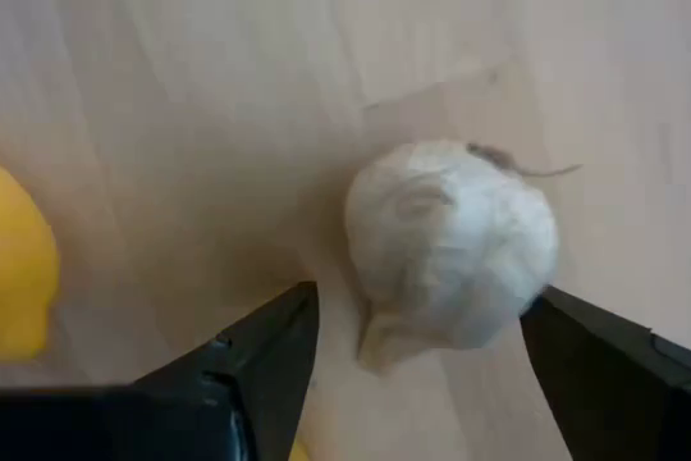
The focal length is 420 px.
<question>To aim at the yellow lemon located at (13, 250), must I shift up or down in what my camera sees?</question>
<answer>up</answer>
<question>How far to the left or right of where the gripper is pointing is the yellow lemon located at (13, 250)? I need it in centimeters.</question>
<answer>8.5cm to the left</answer>
